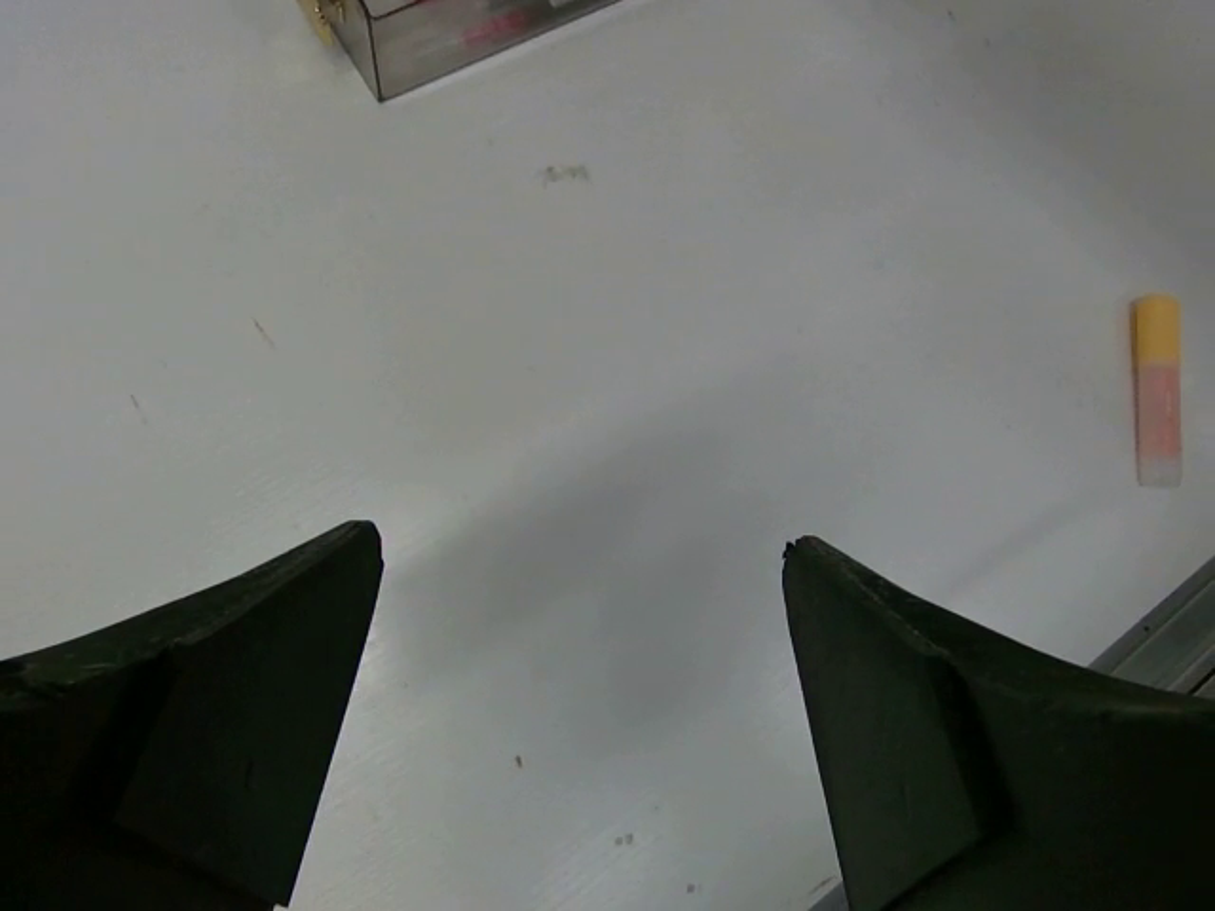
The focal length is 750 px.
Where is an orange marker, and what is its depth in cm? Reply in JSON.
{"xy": [1158, 312], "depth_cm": 44.9}
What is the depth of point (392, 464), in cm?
35.7
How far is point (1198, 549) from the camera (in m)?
0.448
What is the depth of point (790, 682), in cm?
38.1
